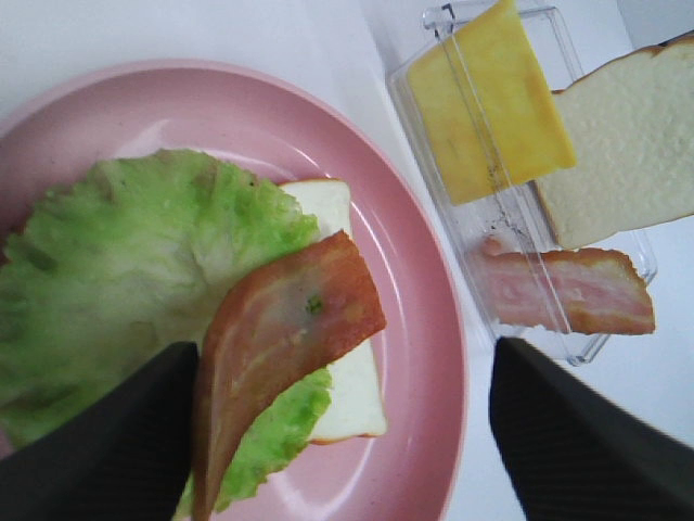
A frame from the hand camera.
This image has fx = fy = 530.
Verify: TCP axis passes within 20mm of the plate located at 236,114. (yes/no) No.
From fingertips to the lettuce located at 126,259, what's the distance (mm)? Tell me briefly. Around 84mm, I'd say.
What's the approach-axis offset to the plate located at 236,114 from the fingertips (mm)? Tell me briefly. Roughly 112mm.
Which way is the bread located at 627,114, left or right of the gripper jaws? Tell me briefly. Confirmed: right.
